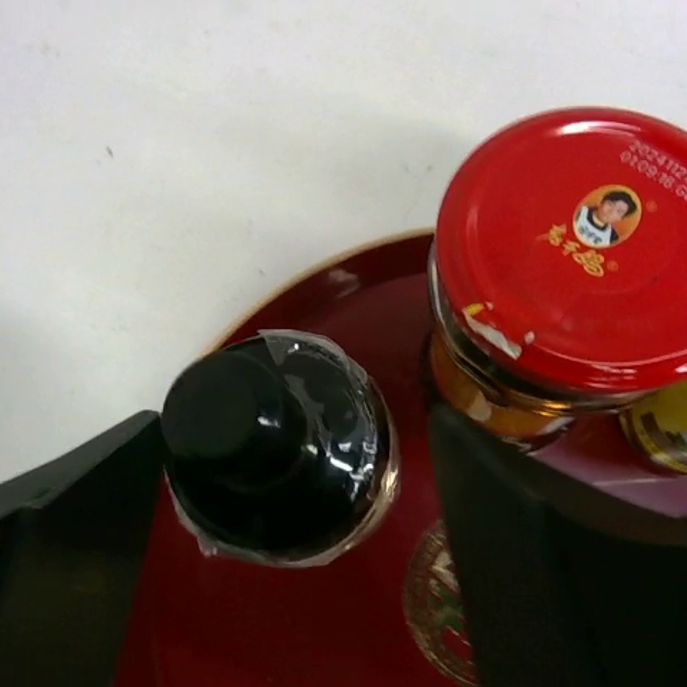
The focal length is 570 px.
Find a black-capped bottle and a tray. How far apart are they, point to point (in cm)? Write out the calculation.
Black-capped bottle: pixel (281, 471), depth ≈ 11.7 cm
Tray: pixel (374, 619), depth ≈ 22.3 cm
Gap in the image plane ≈ 8.8 cm
Depth gap = 22.3 - 11.7 = 10.6 cm
Straight-line distance = √(gap in the image plane² + depth gap²) = √(8.8² + 10.6²) = 13.8 cm
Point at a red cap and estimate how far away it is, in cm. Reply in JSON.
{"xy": [603, 242], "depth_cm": 11.4}
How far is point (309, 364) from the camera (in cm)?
13.9
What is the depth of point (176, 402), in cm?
10.7
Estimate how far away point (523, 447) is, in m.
0.215
